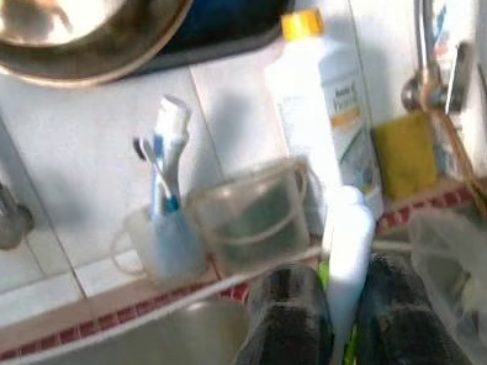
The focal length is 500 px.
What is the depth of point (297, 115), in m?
0.49
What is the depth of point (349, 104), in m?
0.49
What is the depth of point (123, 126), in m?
0.51
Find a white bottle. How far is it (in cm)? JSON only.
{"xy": [315, 82], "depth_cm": 46.3}
